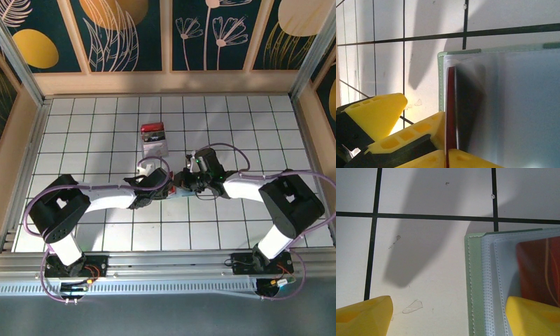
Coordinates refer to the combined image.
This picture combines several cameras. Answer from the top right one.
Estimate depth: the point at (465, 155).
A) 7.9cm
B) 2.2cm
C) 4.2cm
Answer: A
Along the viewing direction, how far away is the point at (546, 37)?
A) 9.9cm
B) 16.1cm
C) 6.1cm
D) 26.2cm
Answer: A
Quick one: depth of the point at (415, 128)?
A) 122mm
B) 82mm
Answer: A
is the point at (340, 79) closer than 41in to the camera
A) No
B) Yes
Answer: B
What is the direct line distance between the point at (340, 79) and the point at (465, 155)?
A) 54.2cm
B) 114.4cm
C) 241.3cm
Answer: A
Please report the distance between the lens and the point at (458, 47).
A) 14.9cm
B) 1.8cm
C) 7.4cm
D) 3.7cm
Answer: A
